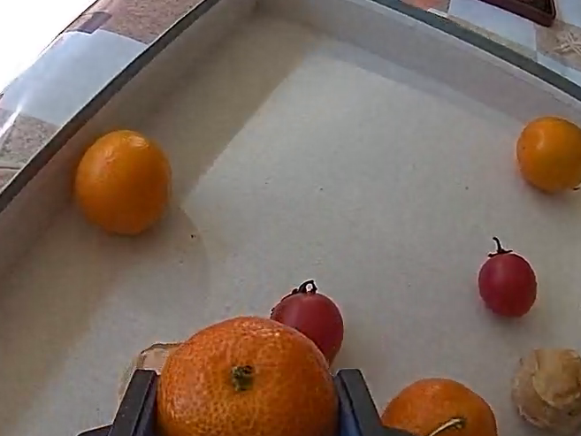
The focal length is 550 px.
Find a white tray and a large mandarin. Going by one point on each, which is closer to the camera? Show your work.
White tray: at (401, 36), depth ≈ 24.8 cm
Large mandarin: at (248, 399), depth ≈ 9.8 cm
Depths: 9.8 < 24.8
Answer: large mandarin
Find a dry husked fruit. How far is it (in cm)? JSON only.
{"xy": [555, 392], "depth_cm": 15.0}
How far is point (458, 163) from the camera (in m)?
0.23
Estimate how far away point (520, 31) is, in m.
0.30
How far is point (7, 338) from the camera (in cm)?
16.5
